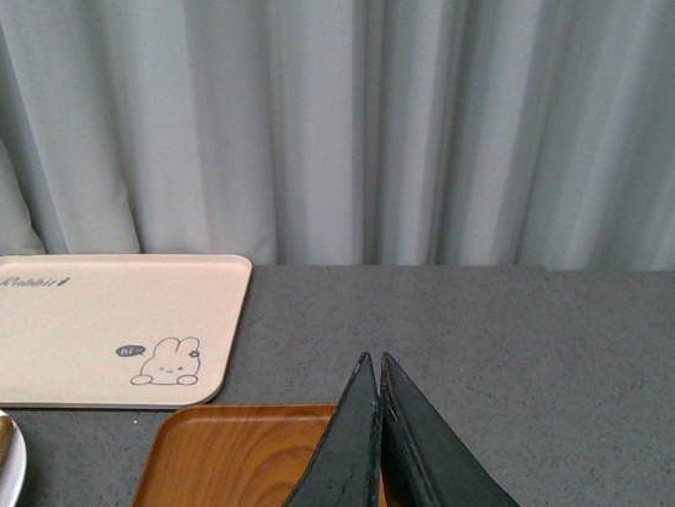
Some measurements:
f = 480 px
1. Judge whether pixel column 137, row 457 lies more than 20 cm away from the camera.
Yes.
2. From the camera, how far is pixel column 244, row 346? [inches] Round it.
21 in.
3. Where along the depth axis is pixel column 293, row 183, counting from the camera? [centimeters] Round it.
62 cm.
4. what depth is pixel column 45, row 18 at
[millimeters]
492 mm.
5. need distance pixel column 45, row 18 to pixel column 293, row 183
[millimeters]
321 mm.
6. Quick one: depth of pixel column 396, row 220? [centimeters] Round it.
66 cm.
